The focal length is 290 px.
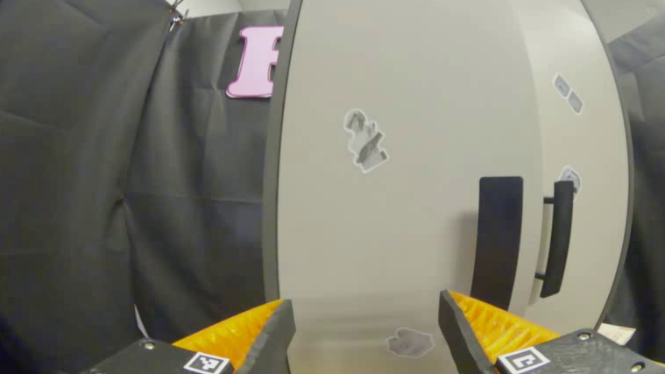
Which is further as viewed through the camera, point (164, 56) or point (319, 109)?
point (164, 56)

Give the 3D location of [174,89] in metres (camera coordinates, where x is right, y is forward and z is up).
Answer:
(-0.655, 0.946, 0.420)

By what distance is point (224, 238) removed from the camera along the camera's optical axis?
2.941 feet

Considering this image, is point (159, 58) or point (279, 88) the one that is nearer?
point (279, 88)

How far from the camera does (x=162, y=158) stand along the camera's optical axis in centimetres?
89.7

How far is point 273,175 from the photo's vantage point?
0.318 m

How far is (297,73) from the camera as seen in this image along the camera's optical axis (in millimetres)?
316

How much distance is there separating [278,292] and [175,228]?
752 millimetres

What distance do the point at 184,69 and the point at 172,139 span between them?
1.171 feet

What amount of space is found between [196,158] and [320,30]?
0.778 metres

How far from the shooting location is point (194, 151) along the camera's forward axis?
0.922m

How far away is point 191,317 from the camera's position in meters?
0.860

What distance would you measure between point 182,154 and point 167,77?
40.6cm

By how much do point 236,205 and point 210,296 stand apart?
0.397 m

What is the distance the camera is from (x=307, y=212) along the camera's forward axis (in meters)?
0.296

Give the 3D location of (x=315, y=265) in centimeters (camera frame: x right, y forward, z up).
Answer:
(-1.9, 28.8, -9.5)

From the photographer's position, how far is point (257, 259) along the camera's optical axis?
2.947 feet

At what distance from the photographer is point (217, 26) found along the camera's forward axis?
40.00 inches

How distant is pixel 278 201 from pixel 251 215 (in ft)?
2.109

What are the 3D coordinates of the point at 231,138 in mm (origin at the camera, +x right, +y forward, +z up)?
(-363, 943, 186)

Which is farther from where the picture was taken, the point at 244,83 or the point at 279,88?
the point at 244,83
